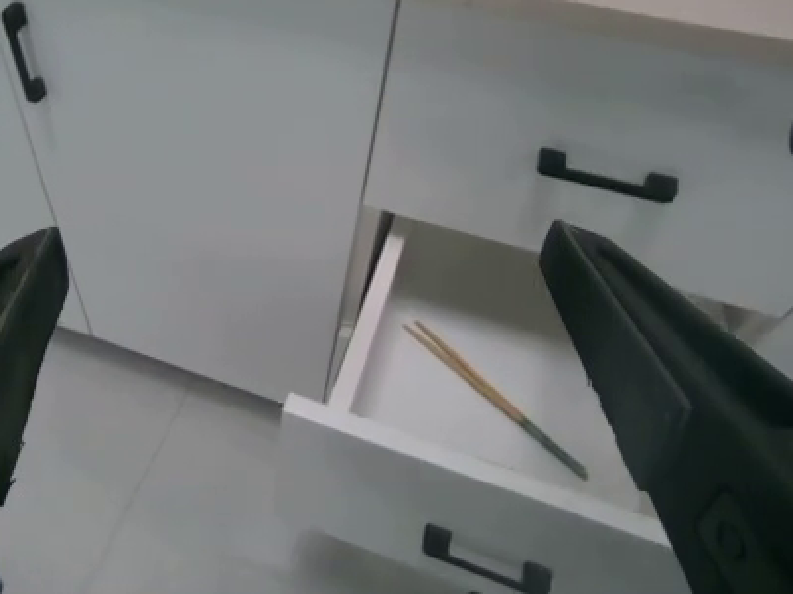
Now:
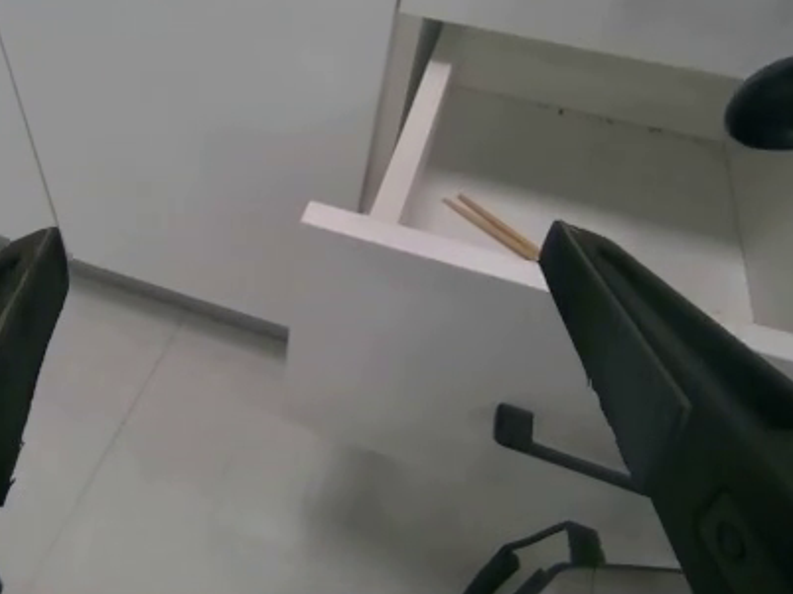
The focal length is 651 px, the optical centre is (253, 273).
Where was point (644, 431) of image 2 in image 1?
on the gripper
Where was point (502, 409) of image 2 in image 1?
[428, 528]
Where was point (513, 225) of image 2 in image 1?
[457, 349]
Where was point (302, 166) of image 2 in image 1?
[291, 293]
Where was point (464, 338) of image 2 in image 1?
[398, 486]
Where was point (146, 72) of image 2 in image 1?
[165, 219]
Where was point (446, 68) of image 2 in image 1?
[401, 240]
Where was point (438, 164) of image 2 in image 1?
[399, 296]
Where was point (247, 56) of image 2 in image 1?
[247, 218]
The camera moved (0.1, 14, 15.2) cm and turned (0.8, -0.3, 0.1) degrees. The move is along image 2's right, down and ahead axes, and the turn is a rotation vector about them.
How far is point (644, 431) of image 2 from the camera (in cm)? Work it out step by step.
Same point in image 1: it moves with the camera, so can't triangulate
Depth by eye ≈ 9.5 cm
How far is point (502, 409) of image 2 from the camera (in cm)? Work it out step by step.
Same point in image 1: (428, 528)
Lens distortion: small
Without the rotation = (428, 528) rotated by (-0.8, 0.3, -0.1) degrees = (433, 539)
Shift in y = 539 - 409 = 130 px
Pixels from centre = 539 - 273 = 266 px
Depth = (focal length · move down - pixels from centre · move ahead) / shift = (651 · 14 - 266 · 15.2) / 130 = (9114 - 4043.2) / 130 = 5070.8 / 130 = 39.0 cm
